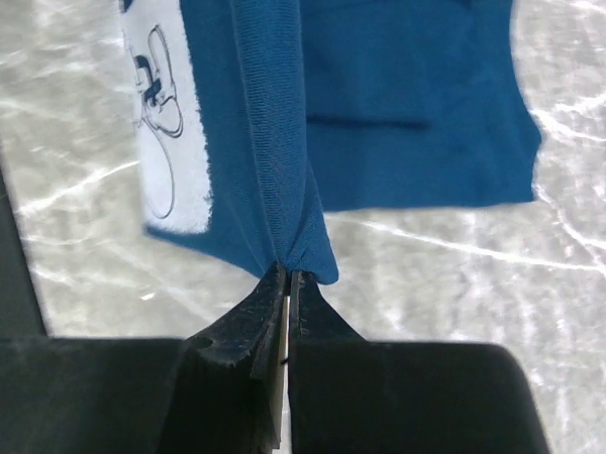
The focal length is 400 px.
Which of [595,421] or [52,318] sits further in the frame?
[595,421]

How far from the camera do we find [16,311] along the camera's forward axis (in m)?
0.274

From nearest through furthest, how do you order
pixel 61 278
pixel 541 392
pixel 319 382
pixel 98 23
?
pixel 319 382 < pixel 98 23 < pixel 61 278 < pixel 541 392

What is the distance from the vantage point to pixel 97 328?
282 millimetres

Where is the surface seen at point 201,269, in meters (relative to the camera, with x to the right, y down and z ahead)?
(-0.072, 0.030, 0.281)

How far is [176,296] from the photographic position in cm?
28.3

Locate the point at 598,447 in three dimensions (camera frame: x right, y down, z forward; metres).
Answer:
(0.246, 0.184, 0.330)

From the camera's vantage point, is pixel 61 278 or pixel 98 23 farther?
pixel 61 278

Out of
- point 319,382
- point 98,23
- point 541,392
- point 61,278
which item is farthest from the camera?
point 541,392

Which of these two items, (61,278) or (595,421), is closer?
(61,278)

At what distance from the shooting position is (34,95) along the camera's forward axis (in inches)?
10.02

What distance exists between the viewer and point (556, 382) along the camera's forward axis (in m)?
0.317

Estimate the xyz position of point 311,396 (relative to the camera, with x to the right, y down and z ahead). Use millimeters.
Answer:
(1, 13, 31)

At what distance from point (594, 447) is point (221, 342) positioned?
1.301ft

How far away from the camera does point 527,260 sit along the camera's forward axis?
0.298m

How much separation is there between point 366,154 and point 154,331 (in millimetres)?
196

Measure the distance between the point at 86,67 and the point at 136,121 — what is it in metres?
0.046

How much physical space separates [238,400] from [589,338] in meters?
0.358

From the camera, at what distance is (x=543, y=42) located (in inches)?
10.74

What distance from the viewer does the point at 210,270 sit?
0.923ft

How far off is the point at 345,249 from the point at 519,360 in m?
0.168

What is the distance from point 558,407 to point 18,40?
476mm

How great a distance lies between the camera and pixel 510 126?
0.279m
